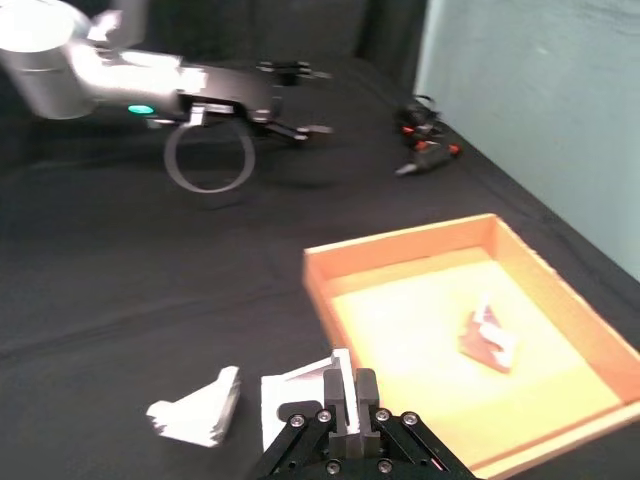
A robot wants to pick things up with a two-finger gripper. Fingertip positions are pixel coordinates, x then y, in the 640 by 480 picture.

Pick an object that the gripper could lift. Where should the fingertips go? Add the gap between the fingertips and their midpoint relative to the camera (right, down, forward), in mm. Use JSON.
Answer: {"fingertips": [[131, 442], [266, 394]], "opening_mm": 87, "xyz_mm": [-77, 116, 257]}

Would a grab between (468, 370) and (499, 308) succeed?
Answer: Yes

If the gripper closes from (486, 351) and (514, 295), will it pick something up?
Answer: No

